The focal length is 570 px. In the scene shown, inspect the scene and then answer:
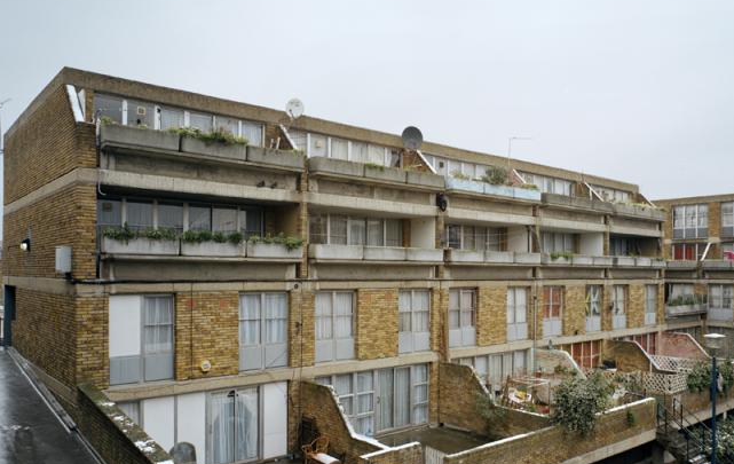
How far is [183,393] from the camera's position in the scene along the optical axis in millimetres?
16415

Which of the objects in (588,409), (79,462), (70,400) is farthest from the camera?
(588,409)

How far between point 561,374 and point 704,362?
712cm

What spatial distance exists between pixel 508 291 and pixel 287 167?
39.6 feet

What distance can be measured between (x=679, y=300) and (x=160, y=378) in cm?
3246

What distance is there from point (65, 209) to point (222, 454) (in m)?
8.26

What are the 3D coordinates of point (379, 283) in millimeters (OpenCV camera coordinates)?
(477, 1896, 20860)

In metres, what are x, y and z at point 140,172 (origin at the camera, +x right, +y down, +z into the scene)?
(-6.15, -1.61, 16.05)

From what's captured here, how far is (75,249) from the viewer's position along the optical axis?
1526 cm

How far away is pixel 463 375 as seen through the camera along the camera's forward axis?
833 inches

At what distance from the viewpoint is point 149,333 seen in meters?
16.2

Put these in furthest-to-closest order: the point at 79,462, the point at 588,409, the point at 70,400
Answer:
the point at 588,409, the point at 70,400, the point at 79,462

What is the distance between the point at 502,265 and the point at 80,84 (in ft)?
55.3

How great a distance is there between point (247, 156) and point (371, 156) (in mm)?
7370

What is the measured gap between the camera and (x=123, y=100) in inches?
703

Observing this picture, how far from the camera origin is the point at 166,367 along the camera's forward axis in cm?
1633

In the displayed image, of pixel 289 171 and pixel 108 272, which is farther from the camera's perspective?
pixel 289 171

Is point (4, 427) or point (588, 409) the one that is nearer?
point (4, 427)

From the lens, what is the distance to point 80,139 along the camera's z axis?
15229 millimetres

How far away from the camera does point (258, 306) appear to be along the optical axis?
18.1 metres

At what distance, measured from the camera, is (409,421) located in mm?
21345

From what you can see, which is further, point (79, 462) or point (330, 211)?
point (330, 211)

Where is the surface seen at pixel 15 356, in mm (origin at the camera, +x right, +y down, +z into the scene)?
(-13059, 4673, 21963)
